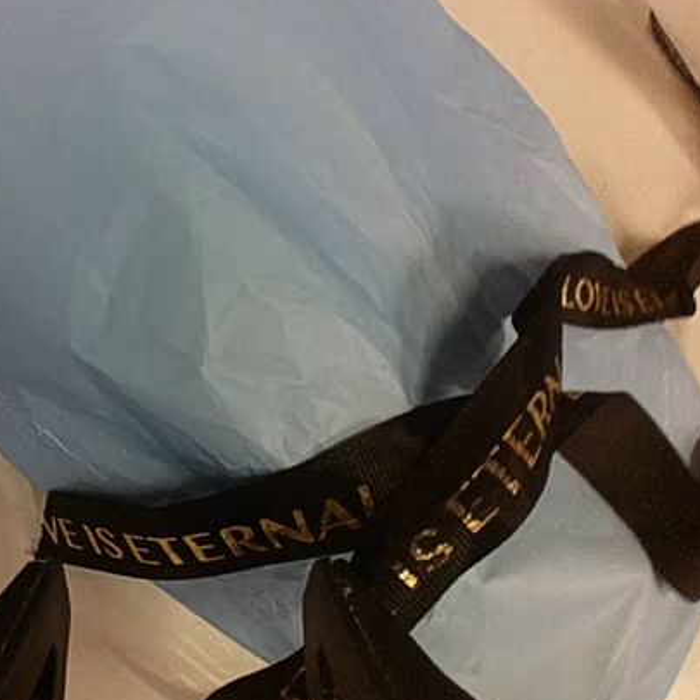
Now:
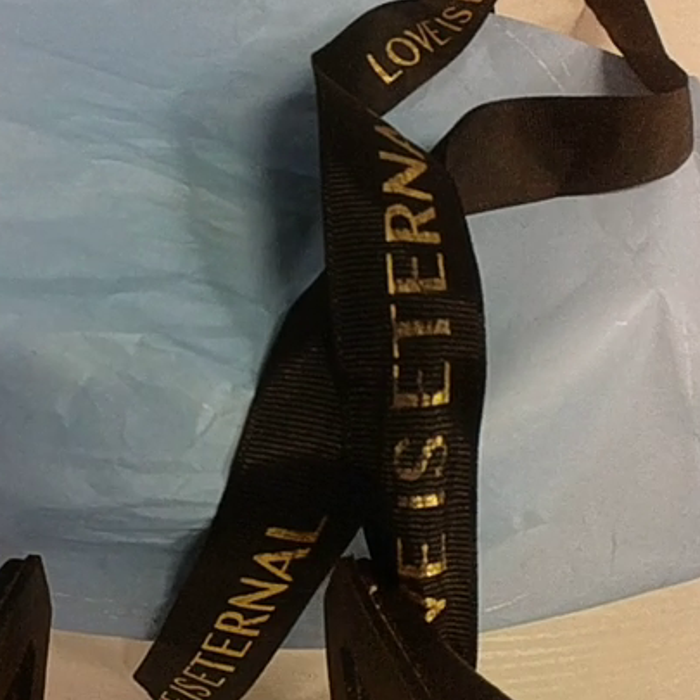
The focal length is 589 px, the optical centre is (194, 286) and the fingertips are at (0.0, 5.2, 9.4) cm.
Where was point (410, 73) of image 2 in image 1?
[578, 312]
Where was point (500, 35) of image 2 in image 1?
[652, 336]
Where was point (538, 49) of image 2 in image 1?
[670, 366]
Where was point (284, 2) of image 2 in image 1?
[545, 200]
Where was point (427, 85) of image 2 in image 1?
[591, 334]
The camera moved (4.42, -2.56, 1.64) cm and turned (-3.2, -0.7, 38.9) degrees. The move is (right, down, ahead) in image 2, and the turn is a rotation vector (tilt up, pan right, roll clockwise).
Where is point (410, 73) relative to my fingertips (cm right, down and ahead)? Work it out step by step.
Same point in image 1: (578, 312)
Lens distortion: too large to triangulate
Depth by eye: about 14.5 cm
Right of the camera: about 5.8 cm
Down from the camera: about -5.8 cm
From the fingertips = (right, down, depth) - fingertips = (5.8, -5.8, 14.5) - (0.0, 5.2, 9.4) = (5.8, -11.0, 5.1) cm
Between the fingers? no
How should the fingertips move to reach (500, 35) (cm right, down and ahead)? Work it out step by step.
Same point in image 1: (652, 336)
Lens distortion: too large to triangulate
Depth by eye: about 16.4 cm
Right of the camera: about 10.1 cm
Down from the camera: about -8.3 cm
From the fingertips = (right, down, depth) - fingertips = (10.1, -8.3, 16.4) - (0.0, 5.2, 9.4) = (10.1, -13.5, 7.0) cm
Between the fingers? no
